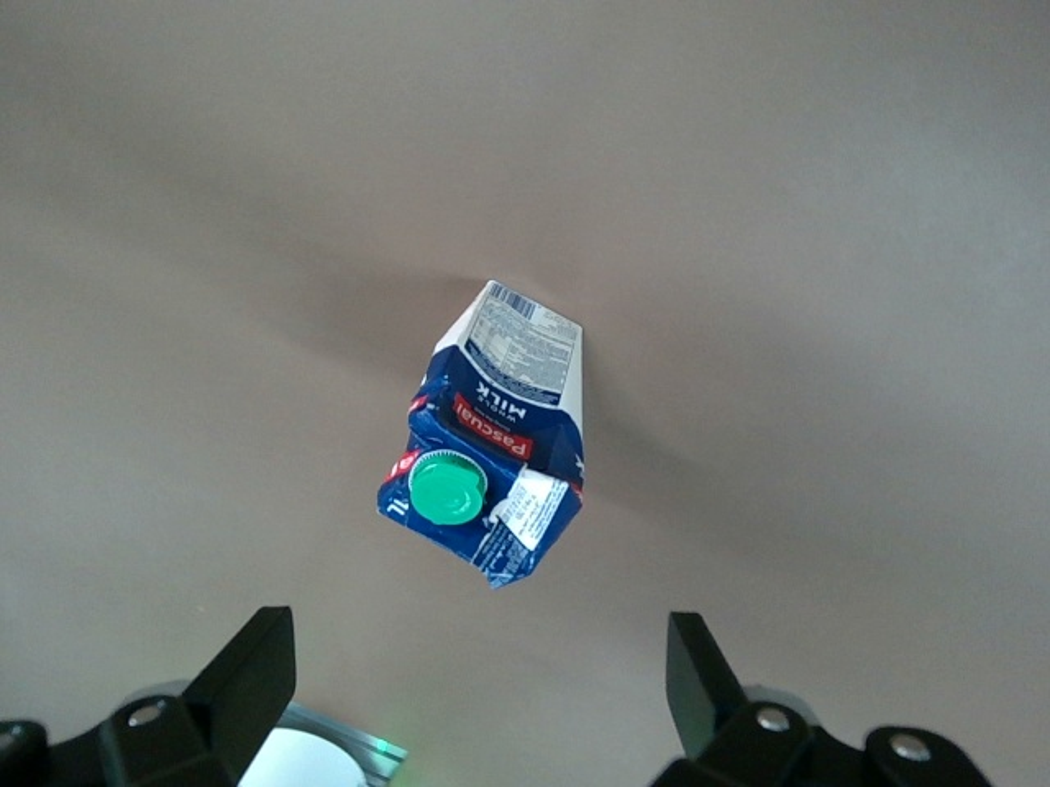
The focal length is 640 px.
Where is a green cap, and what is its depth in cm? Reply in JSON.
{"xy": [447, 479], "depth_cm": 25.9}
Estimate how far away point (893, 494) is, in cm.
46.8
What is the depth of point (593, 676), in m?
0.57
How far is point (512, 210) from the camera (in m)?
0.40
